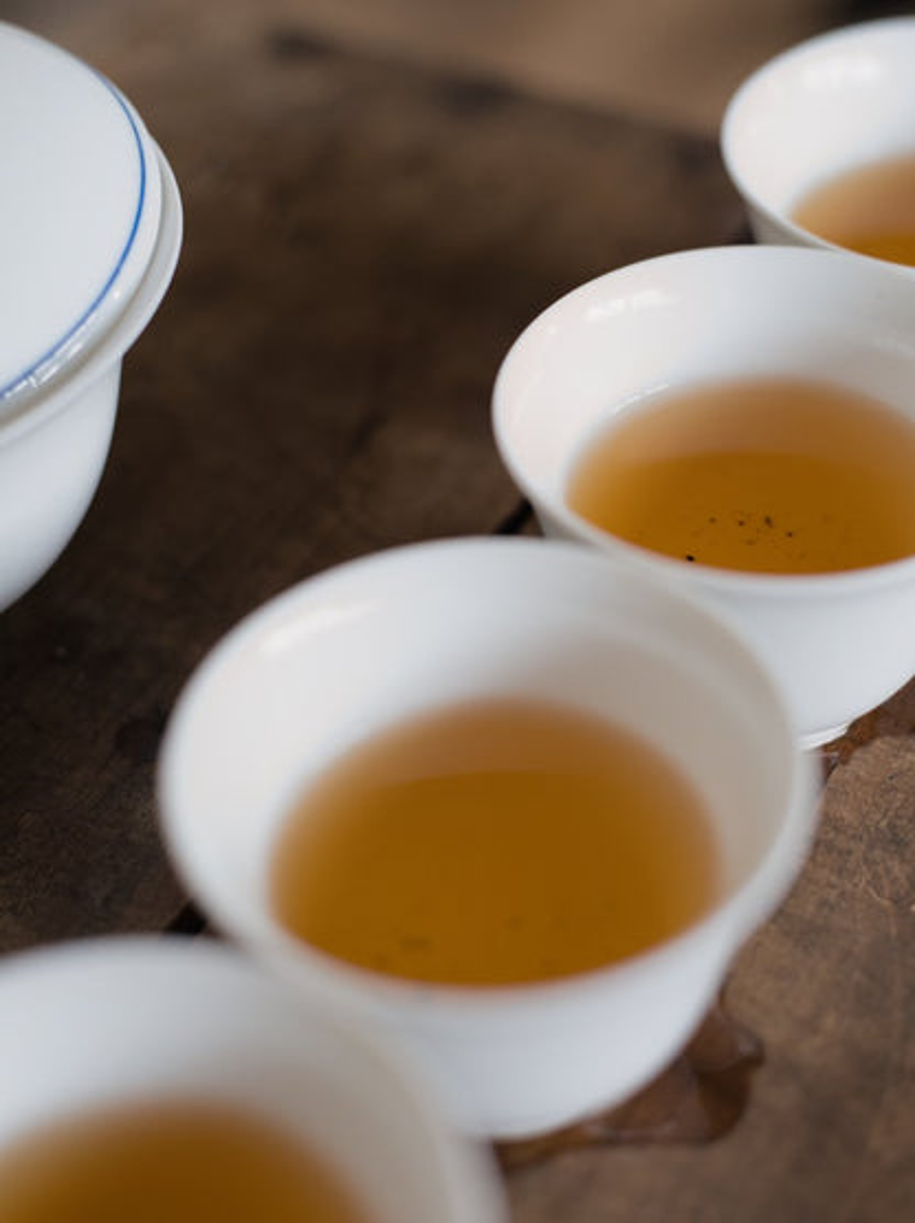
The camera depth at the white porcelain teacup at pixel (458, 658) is twenty-nine centimetres.
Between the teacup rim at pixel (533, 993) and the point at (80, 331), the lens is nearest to the teacup rim at pixel (533, 993).
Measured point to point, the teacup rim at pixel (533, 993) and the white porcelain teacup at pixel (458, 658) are six centimetres apart.
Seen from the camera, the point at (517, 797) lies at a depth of twenty-nine centimetres.
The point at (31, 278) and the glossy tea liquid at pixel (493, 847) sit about eight centimetres from each other.
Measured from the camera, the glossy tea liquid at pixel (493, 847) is twenty-nine centimetres away.
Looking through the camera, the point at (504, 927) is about twenty-eight centimetres away.
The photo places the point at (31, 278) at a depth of thirty centimetres.
